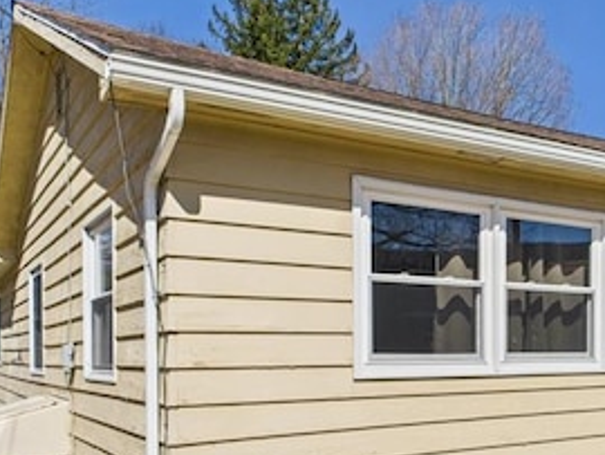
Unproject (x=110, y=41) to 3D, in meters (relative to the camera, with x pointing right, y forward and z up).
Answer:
(-1.01, 4.62, 1.01)

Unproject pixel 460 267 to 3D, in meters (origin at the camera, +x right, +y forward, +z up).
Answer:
(1.05, 4.87, -0.26)

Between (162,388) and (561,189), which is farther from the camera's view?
(561,189)

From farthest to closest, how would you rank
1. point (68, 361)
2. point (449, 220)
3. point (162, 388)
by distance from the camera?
point (68, 361)
point (449, 220)
point (162, 388)

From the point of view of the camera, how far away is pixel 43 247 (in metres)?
8.06

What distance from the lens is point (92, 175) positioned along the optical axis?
19.2ft

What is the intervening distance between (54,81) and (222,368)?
4.11 meters

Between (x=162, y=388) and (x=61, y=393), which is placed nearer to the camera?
(x=162, y=388)

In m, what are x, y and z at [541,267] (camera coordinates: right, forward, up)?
(1.72, 5.18, -0.28)

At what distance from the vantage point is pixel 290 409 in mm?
4211

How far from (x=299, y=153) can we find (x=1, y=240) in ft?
23.2

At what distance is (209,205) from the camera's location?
4.19 m

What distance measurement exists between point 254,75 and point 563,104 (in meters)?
20.4

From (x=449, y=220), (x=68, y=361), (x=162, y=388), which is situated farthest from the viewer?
(x=68, y=361)

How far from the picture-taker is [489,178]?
196 inches

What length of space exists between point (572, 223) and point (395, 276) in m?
1.59

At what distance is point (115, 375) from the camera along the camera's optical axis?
4.93 metres

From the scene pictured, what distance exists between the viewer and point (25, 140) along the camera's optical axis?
336 inches

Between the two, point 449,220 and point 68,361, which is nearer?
point 449,220

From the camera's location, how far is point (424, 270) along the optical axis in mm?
4753

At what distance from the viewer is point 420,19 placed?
2290 cm

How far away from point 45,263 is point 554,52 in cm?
1882

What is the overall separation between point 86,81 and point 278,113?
2.41 meters
